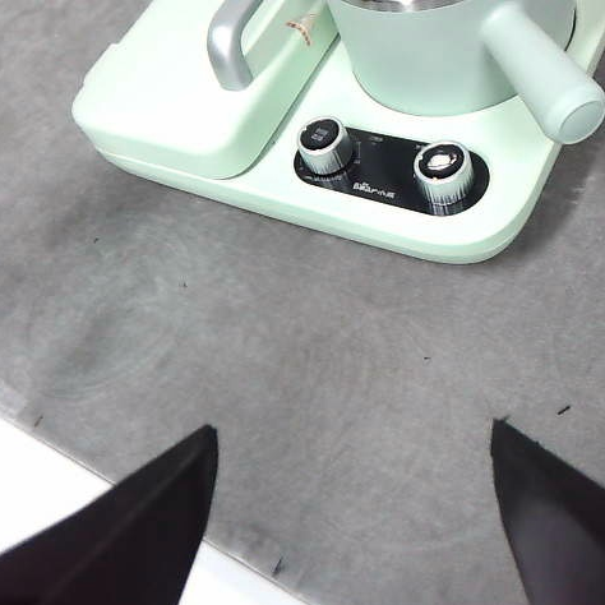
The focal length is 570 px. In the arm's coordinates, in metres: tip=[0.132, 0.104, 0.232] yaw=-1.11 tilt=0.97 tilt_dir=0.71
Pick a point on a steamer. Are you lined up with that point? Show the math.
Steamer: at (430, 52)
Where the gripper would land, going straight down: (488, 571)
Error right in the picture ≈ 0.012 m (as if seen from straight overhead; perspective puts the point's pixel left of the landing spot)
Error up in the picture ≈ 0.258 m
Picture right, in the arm's axes = (cos(yaw), sin(yaw)) = (cos(-1.11), sin(-1.11)) = (0.445, -0.896)
Picture up, in the arm's axes = (-sin(yaw), cos(yaw)) = (0.896, 0.445)
Move = error right · picture right + error up · picture up = 0.012 · (0.445, -0.896) + 0.258 · (0.896, 0.445) = (0.237, 0.104) m
Target = tip + move = (0.132, 0.104) + (0.237, 0.104) = (0.369, 0.208) m
Length of the move = √(0.237² + 0.104²) = 0.259 m
Lined up (within 0.02 m)? 0.259 ≥ 0.02, so no
